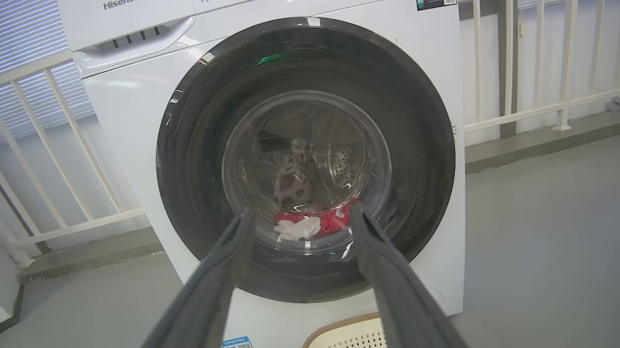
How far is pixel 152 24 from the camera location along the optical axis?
1.040 feet

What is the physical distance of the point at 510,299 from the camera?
55.0 centimetres

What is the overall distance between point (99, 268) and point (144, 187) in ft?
3.61

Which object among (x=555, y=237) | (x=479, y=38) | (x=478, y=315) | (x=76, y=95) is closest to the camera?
(x=478, y=315)

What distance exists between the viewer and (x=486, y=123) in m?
1.21

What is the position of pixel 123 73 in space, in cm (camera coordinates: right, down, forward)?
(-26.5, -13.7, 32.8)

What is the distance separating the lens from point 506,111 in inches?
46.28

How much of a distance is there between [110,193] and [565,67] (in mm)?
2189

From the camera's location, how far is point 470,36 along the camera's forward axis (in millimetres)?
1070

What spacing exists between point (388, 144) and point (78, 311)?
1229 millimetres

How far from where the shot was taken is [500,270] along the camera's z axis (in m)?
0.64

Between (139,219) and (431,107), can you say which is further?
(139,219)

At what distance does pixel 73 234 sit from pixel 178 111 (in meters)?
1.36

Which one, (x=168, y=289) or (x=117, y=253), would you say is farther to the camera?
(x=117, y=253)

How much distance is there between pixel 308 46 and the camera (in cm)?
31.2

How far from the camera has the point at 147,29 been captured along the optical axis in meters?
0.32

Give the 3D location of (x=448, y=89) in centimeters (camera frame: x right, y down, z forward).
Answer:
(22.6, -13.0, 38.0)

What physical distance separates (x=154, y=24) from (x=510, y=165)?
4.878 feet

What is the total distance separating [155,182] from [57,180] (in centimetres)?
103.6

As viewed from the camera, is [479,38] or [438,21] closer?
[438,21]

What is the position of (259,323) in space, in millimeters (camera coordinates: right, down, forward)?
(-101, 317, 483)

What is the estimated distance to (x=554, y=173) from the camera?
99.6 centimetres

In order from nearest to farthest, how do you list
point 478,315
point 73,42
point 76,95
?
point 73,42 → point 478,315 → point 76,95
